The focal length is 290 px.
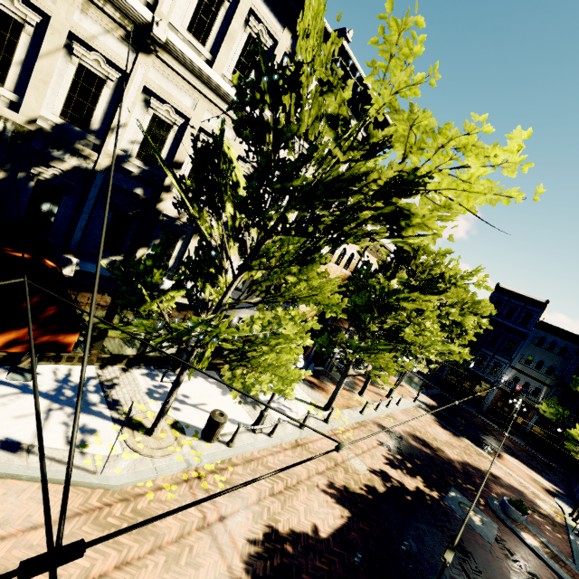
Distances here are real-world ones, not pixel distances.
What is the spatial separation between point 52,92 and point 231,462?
1123 cm

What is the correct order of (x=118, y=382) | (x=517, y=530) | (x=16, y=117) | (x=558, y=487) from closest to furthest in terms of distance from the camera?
(x=16, y=117)
(x=118, y=382)
(x=517, y=530)
(x=558, y=487)

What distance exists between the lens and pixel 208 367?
44.5 ft

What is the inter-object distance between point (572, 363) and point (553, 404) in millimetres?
5393

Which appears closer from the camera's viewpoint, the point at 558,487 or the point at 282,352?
the point at 282,352

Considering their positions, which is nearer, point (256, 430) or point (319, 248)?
point (319, 248)

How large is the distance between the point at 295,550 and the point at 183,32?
14294 millimetres

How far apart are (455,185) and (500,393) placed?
3817 cm

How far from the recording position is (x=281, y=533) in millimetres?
7844

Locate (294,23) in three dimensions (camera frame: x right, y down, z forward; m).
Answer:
(0.17, -8.89, 9.70)

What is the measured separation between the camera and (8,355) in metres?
8.45

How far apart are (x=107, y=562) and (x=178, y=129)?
10782 millimetres

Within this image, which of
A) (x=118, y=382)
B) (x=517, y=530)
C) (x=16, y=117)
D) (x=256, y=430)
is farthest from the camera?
(x=517, y=530)

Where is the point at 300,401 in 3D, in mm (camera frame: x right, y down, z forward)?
(589, 5816, 15070)

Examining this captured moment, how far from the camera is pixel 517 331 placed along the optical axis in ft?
110

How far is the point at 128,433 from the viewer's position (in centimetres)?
827

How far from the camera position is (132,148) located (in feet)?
27.6

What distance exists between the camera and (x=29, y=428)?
23.4 ft

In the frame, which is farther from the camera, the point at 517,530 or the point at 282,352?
the point at 517,530

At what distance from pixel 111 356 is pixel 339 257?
1244 centimetres

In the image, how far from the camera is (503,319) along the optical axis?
1373 inches

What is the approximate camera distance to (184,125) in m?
9.05

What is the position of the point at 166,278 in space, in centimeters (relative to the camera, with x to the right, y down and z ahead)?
(-456, -42, 1077)
